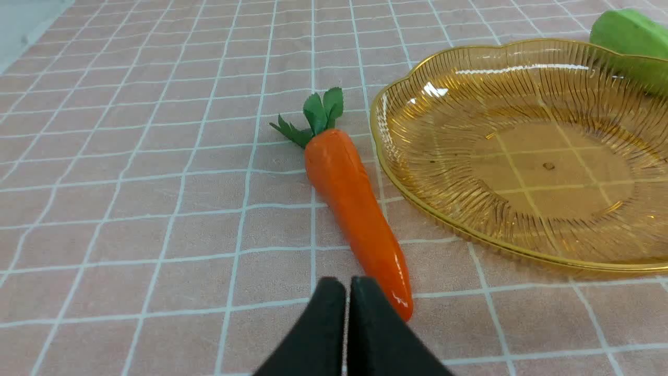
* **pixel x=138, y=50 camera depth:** 500 mm
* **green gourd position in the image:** x=629, y=38
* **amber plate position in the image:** x=522, y=152
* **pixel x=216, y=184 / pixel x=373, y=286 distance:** 241 mm
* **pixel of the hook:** can't see any hook
